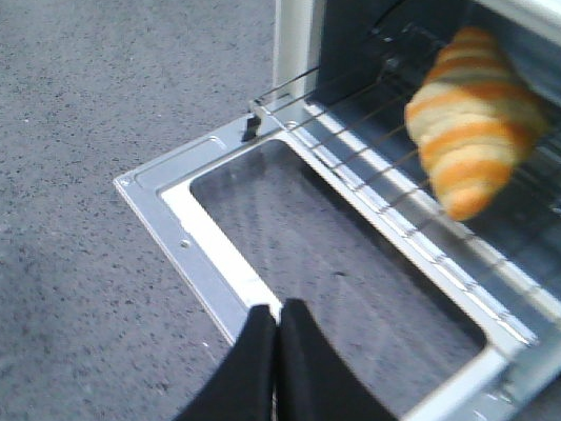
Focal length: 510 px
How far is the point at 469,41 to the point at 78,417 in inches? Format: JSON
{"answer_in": 13.4}
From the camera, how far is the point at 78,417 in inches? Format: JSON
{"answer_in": 11.9}
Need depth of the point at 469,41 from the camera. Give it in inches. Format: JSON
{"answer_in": 13.6}
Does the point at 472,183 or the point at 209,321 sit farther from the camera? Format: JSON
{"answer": "point at 209,321"}
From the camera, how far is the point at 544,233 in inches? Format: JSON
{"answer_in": 14.2}
